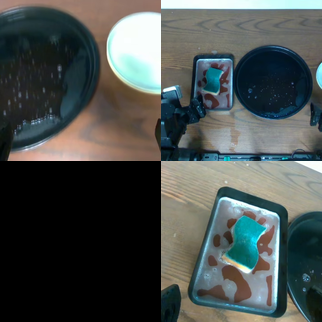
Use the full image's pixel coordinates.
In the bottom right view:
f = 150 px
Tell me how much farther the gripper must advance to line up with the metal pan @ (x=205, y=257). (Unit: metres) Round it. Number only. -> 0.18
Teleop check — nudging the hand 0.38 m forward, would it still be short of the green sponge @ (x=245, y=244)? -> no
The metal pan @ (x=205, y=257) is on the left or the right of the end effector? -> left
